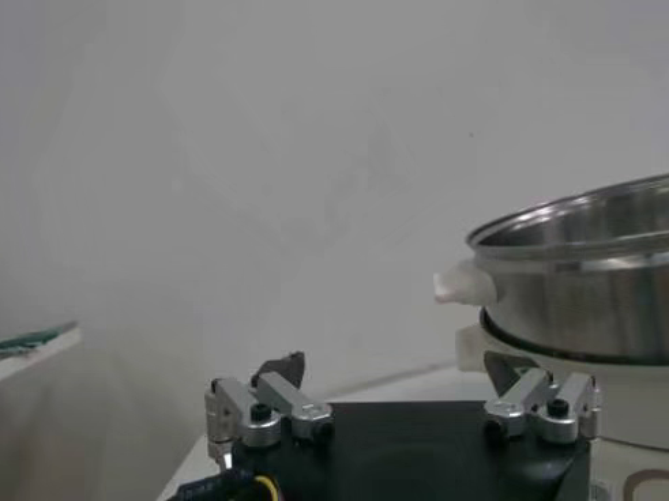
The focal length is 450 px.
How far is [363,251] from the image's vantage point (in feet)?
2.193

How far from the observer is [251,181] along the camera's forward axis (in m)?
0.671

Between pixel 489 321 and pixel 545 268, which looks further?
pixel 489 321

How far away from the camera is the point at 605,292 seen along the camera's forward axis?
0.240m

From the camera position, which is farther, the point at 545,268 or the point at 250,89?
the point at 250,89

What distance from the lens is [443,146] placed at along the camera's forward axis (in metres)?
0.637

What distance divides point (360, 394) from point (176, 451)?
1.050 feet

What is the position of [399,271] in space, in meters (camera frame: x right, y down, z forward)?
(0.099, 0.032, 0.667)

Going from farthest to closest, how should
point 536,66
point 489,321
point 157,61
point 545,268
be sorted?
point 157,61 → point 536,66 → point 489,321 → point 545,268

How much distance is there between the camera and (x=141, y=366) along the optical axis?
2.372ft

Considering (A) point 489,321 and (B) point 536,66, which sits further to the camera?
(B) point 536,66

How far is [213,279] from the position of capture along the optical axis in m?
0.695

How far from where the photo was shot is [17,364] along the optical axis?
1.619 feet

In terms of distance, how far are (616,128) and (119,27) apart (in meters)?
0.719

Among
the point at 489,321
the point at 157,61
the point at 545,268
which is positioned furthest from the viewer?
the point at 157,61

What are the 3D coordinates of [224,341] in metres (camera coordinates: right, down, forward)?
(-0.169, 0.140, 0.706)

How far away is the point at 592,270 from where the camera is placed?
0.797ft

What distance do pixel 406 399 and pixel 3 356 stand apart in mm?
473

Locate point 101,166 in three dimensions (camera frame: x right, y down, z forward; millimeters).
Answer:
(-341, -123, 687)

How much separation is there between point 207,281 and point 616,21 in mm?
687

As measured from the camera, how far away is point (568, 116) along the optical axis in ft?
2.007

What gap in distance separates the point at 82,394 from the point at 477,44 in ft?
2.624

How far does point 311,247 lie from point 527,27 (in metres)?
0.433
